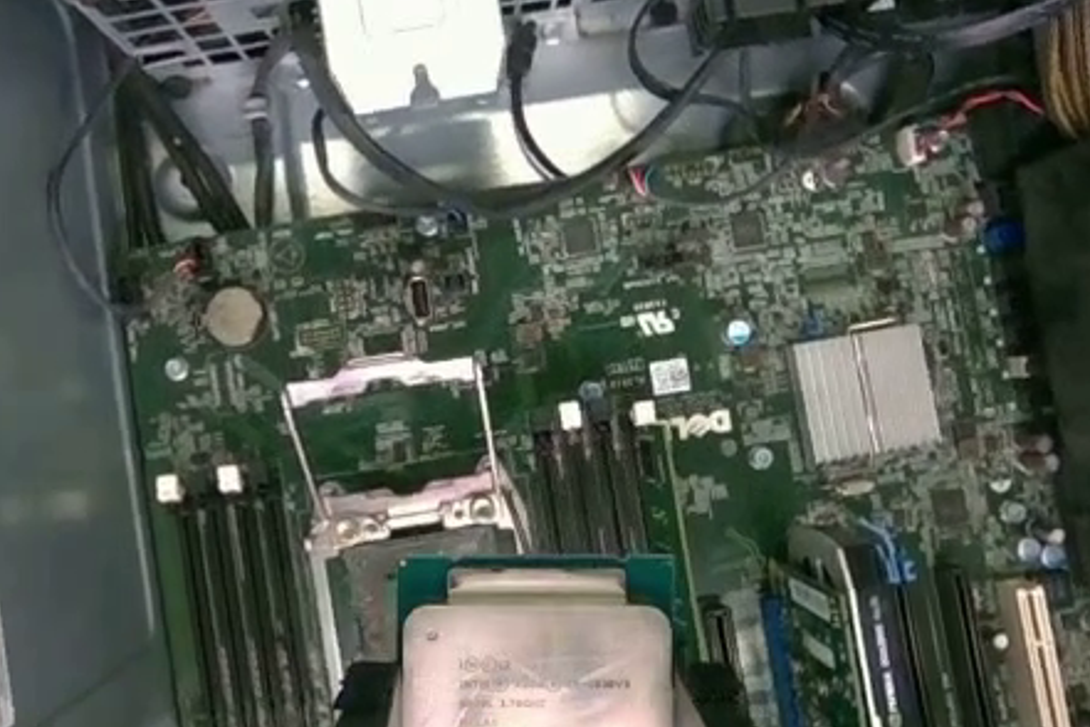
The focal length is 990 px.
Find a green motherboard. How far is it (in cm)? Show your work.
Location: (609, 374)
Opposite edges: (162, 582), (1050, 459)
Apparent size = √((1050 - 162)² + (582 - 459)²) = 896 px
True size ≈ 30.6 cm
Depth = focal length · true size / apparent size = 990 · 30.6 / 896 = 33.8 cm
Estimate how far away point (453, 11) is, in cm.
26.7
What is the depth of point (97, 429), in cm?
31.3
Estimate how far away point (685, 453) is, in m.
0.338
